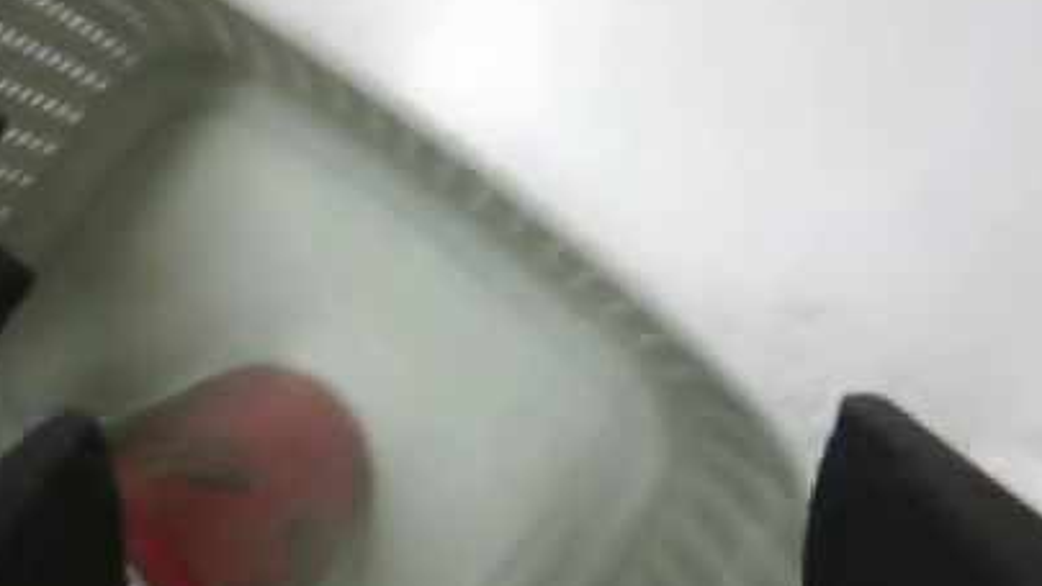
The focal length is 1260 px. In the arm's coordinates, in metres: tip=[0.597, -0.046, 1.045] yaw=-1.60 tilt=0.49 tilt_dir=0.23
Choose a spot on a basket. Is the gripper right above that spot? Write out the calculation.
Basket: pixel (569, 574)
Spot straight below the gripper: (570, 365)
Error right in the picture ≈ -0.001 m
Error up in the picture ≈ -0.063 m
Picture right, in the arm's axes = (cos(yaw), sin(yaw)) = (cos(-1.60), sin(-1.60)) = (-0.029, -1.000)
Picture up, in the arm's axes = (-sin(yaw), cos(yaw)) = (1.000, -0.029)
Move = error right * picture right + error up * picture up = -0.001 * (-0.029, -1.000) + (-0.063) * (1.000, -0.029) = (-0.063, 0.003) m
New position = tip + move = (0.597, -0.046) + (-0.063, 0.003) = (0.534, -0.043) m
Length of the move = sqrt((-0.063)^2 + 0.003^2) = 0.063 m
Lined up (within 0.02 m)? 0.063 >= 0.02, so no
